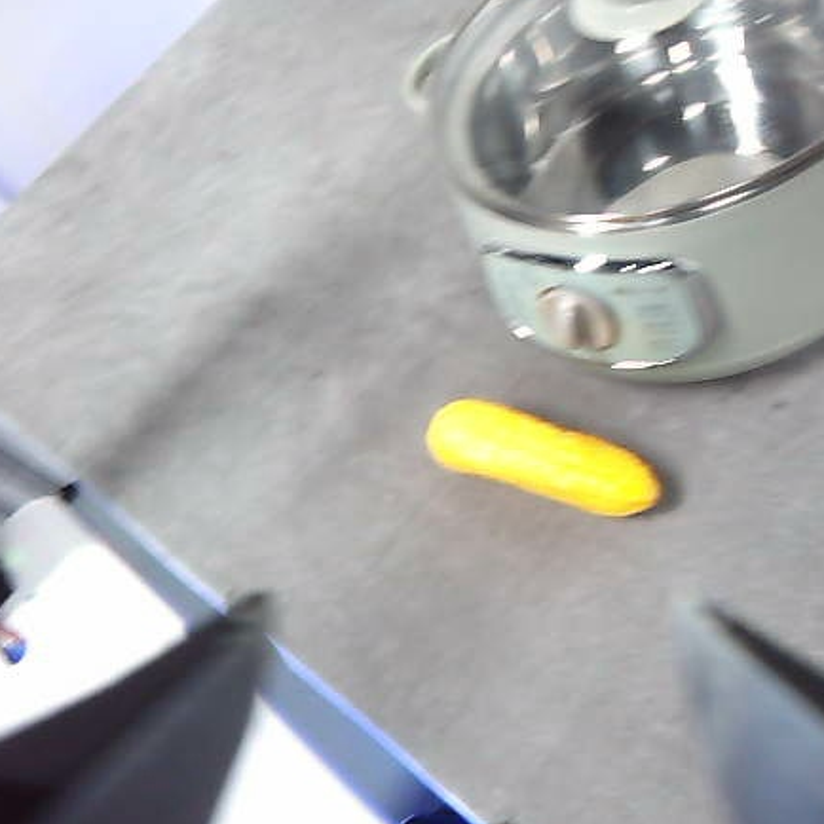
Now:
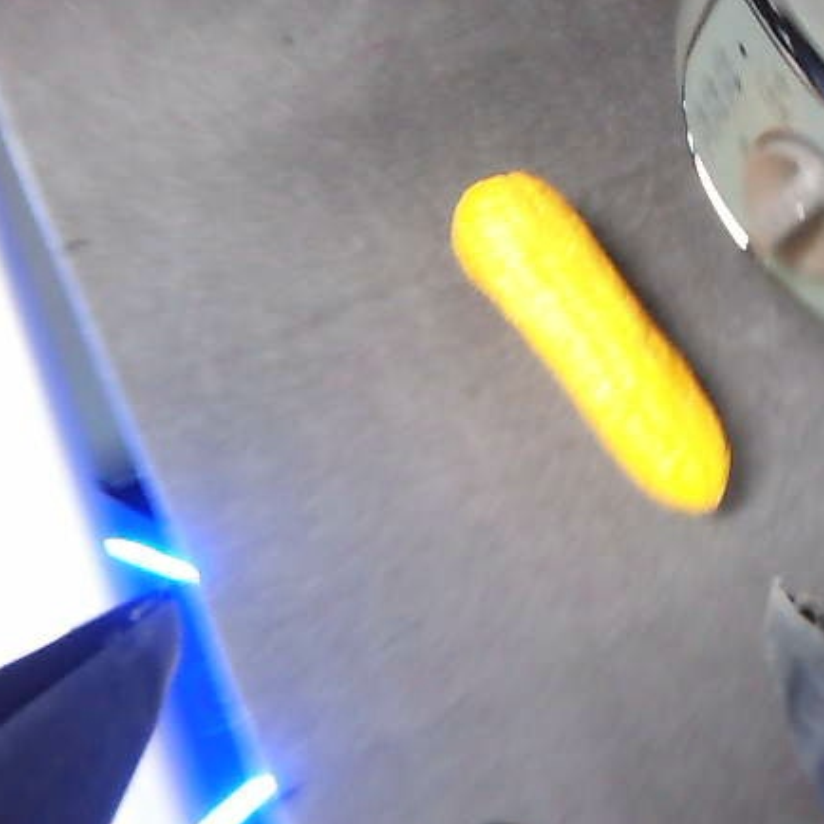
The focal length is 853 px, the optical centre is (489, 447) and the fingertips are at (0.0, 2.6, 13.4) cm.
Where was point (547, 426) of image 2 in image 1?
[547, 522]
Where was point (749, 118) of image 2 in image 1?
[530, 297]
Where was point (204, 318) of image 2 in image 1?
[321, 585]
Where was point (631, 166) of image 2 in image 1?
[519, 375]
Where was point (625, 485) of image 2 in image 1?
[609, 524]
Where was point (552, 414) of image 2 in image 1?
[546, 515]
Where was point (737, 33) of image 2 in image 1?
[516, 274]
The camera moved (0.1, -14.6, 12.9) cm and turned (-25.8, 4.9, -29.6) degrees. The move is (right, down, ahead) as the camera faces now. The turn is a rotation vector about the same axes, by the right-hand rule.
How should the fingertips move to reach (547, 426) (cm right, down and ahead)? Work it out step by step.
Same point in image 1: (547, 522)
Lens distortion: small
With the camera's turn undone = (547, 522) rotated by (25.8, -4.9, 29.6) degrees = (533, 143)
Shift in y = 143 - 426 = -283 px
Pixels from centre = 143 - 447 = -304 px
Depth = (focal length × move down - pixels from centre × move ahead) / shift = (853 × (-14.6) - (-304) × 12.9) / (-283) = (-12453.8 - (-3921.6)) / (-283) = -8532.2 / (-283) = 30.1 cm
Right of the camera = (x - centre x) × depth / focal length = (547 - 489) × 30.1 / 853 = 2.0 cm
Down from the camera = (y - centre y) × depth / focal length = (426 - 447) × 30.1 / 853 = -0.7 cm
From the fingertips = (right, down, depth) - fingertips = (2.0, -0.7, 30.1) - (0.0, 2.6, 13.4) = (2.0, -3.3, 16.7) cm
Is that point where the fingertips would close? no
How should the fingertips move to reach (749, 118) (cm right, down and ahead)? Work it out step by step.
Same point in image 1: (530, 297)
Lens distortion: small
With the camera's turn undone = (530, 297) rotated by (25.8, -4.9, 29.6) degrees = (653, -113)
Shift in y = -113 - 118 = -231 px
Pixels from centre = -113 - 447 = -560 px
Depth = (focal length × move down - pixels from centre × move ahead) / shift = (853 × (-14.6) - (-560) × 12.9) / (-231) = (-12453.8 - (-7224)) / (-231) = -5229.8 / (-231) = 22.6 cm
Right of the camera = (x - centre x) × depth / focal length = (749 - 489) × 22.6 / 853 = 6.9 cm
Down from the camera = (y - centre y) × depth / focal length = (118 - 447) × 22.6 / 853 = -8.7 cm
From the fingertips = (right, down, depth) - fingertips = (6.9, -8.7, 22.6) - (0.0, 2.6, 13.4) = (6.9, -11.3, 9.2) cm
Is that point where the fingertips would close? no
